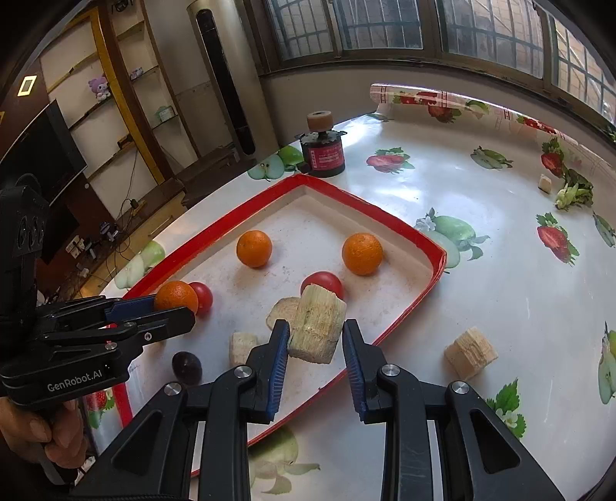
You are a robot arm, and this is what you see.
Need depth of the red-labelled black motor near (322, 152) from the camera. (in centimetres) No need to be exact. That's 29 cm.
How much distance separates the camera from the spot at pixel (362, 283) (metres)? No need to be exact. Its depth is about 0.20 m.
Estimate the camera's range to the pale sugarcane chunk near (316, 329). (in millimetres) Its depth is about 111 mm.
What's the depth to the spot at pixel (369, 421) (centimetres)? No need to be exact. Roughly 6 cm.
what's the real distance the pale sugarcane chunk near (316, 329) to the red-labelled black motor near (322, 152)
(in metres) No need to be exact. Close to 0.26 m.
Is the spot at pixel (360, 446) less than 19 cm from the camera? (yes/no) yes
